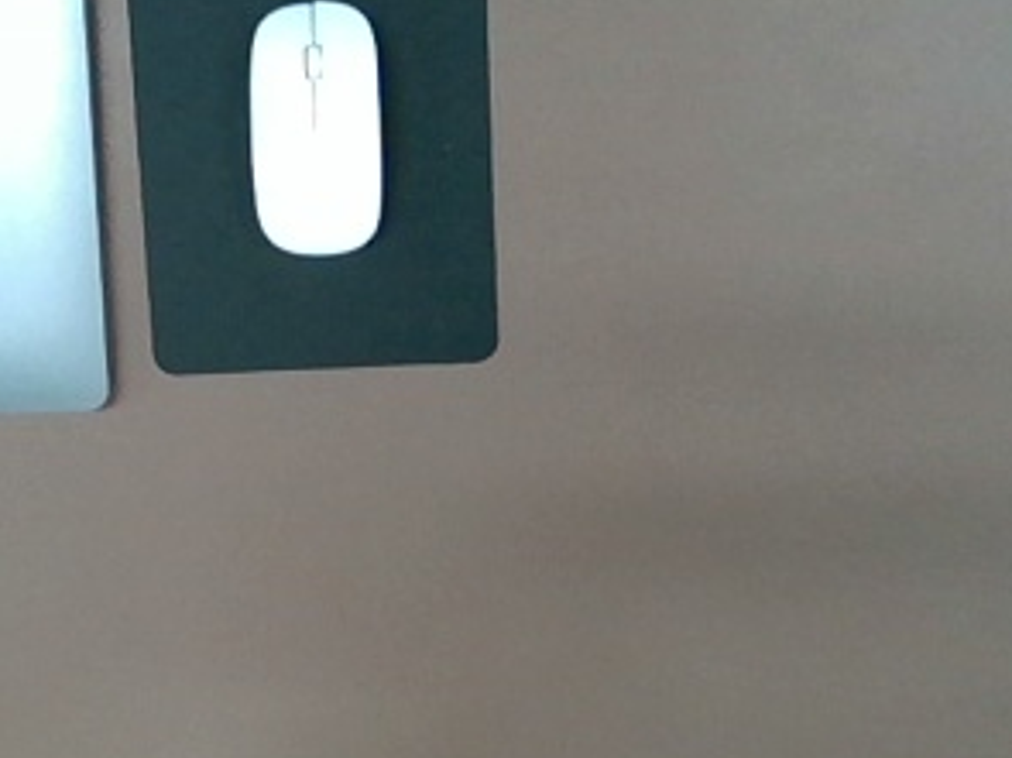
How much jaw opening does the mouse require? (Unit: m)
Approximately 0.057 m

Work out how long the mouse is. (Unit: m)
Approximately 0.113 m

